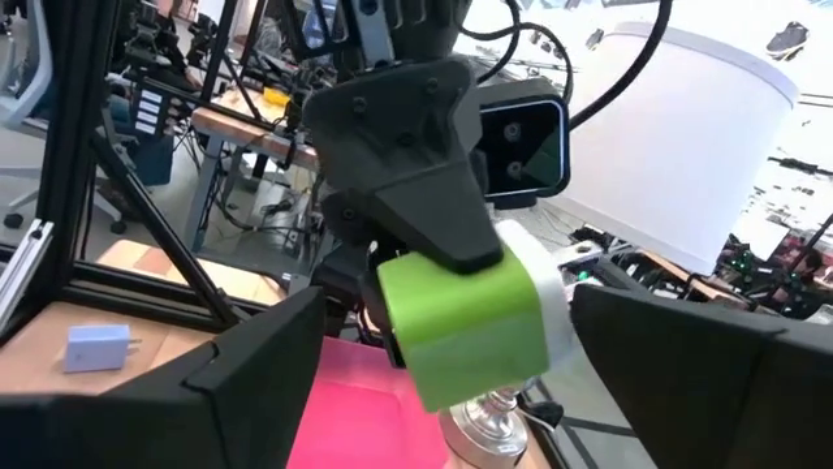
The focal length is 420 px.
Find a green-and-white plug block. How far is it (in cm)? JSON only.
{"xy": [482, 323], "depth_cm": 9.0}
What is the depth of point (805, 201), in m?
3.13
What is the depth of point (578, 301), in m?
0.10
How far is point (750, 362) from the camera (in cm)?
6.0
